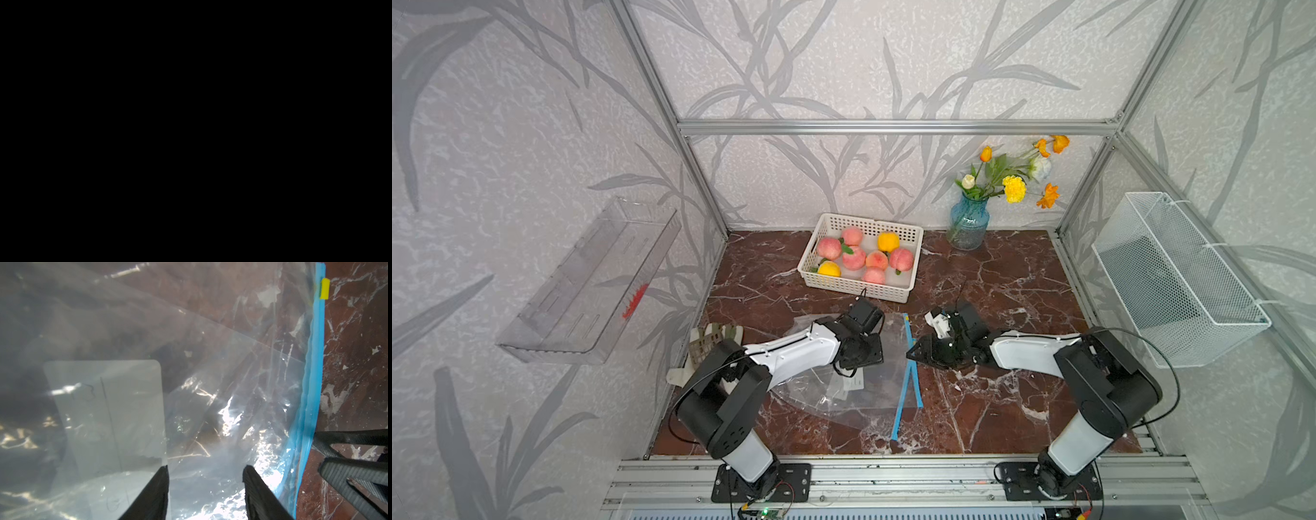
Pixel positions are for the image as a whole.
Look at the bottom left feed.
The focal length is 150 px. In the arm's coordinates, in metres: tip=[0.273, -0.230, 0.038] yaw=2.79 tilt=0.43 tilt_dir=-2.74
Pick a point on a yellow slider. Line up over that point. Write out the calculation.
Yellow slider: pixel (325, 288)
Spot straight below the gripper: (196, 449)
Offset right in the picture ≈ 0.109 m
Offset up in the picture ≈ 0.123 m
Picture right, in the arm's axes = (cos(yaw), sin(yaw)) = (cos(2.79), sin(2.79)) = (-0.939, 0.344)
Picture up, in the arm's axes = (-sin(yaw), cos(yaw)) = (-0.344, -0.939)
Move = offset right × picture right + offset up × picture up = 0.109 × (-0.939, 0.344) + 0.123 × (-0.344, -0.939) = (-0.145, -0.078) m
Target = tip + move = (0.273, -0.230) + (-0.145, -0.078) = (0.128, -0.308) m
Distance to move = √((-0.145)² + (-0.078)²) = 0.165 m
Lined up to begin with (within 0.02 m)? 0.165 ≥ 0.02, so no
